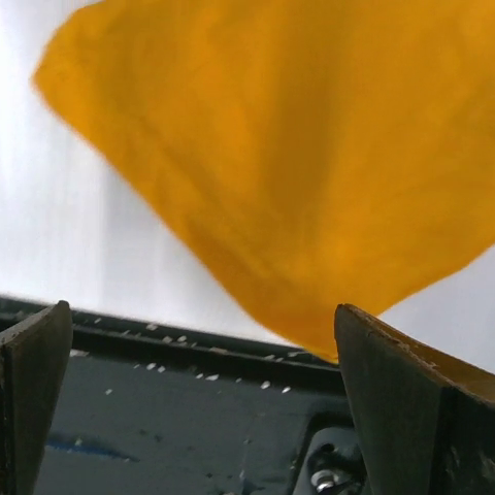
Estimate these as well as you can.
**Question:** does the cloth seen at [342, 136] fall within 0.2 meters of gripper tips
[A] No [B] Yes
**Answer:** B

